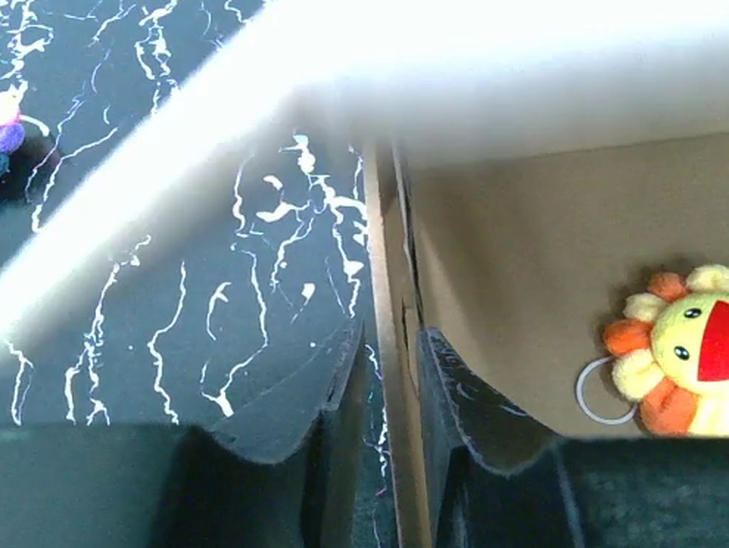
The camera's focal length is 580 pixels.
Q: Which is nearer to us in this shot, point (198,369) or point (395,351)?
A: point (395,351)
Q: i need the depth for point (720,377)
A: 17.4 cm
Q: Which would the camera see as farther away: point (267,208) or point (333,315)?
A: point (267,208)
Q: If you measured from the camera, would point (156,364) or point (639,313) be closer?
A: point (639,313)
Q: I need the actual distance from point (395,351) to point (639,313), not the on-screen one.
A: 9.7 cm
